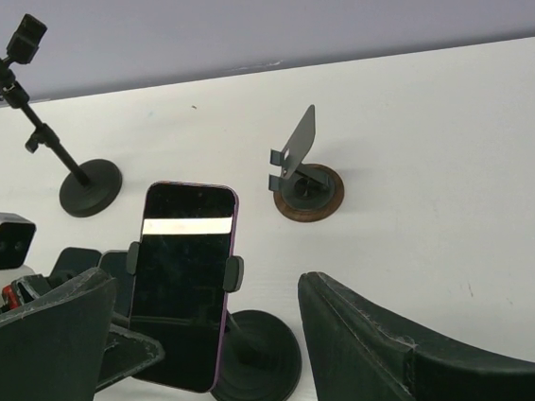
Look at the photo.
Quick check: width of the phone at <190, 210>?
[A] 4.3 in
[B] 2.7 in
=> [B] 2.7 in
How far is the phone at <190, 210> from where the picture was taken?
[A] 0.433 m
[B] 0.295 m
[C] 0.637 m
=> [B] 0.295 m
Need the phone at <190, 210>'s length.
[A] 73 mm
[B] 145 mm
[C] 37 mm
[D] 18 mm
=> [B] 145 mm
